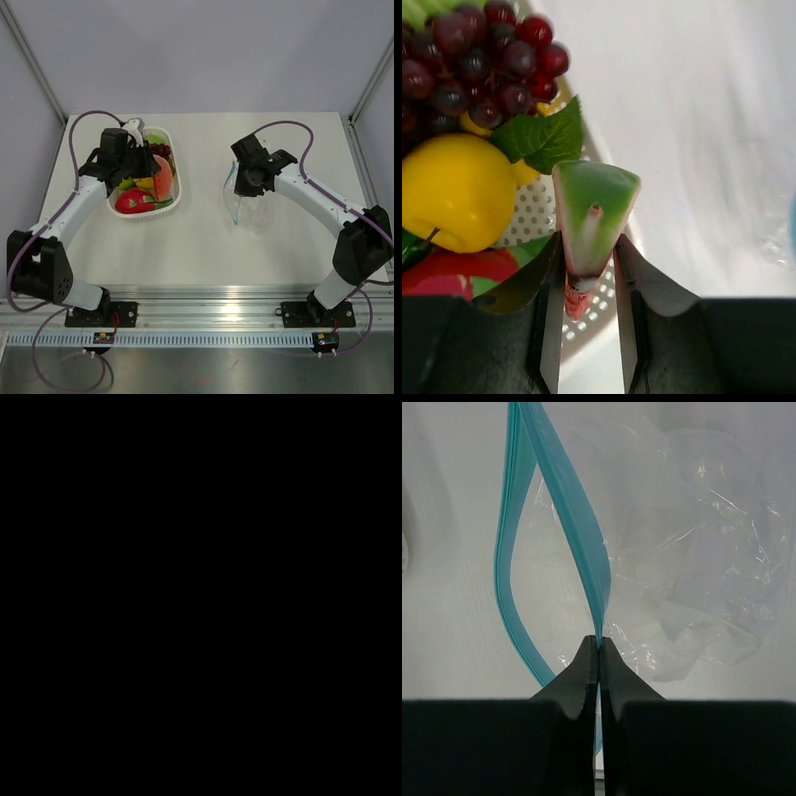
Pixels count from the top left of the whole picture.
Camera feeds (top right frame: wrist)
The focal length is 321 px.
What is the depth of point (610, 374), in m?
0.332
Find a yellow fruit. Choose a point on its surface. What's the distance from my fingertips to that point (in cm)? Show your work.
Where the fingertips would meet: at (592, 241), depth ≈ 14.9 cm
Yellow fruit: at (453, 193), depth ≈ 18.7 cm
Ahead = object depth - fingertip depth = 18.7 - 14.9 = 3.8 cm
Right of the fingertips ≈ -8.2 cm
Down from the fingertips ≈ -2.3 cm
Total distance = √(ahead² + right² + down²) = √(3.8² + (-8.2)² + (-2.3)²) = 9.3 cm
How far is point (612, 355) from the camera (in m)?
0.334
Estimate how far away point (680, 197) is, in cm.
36.9
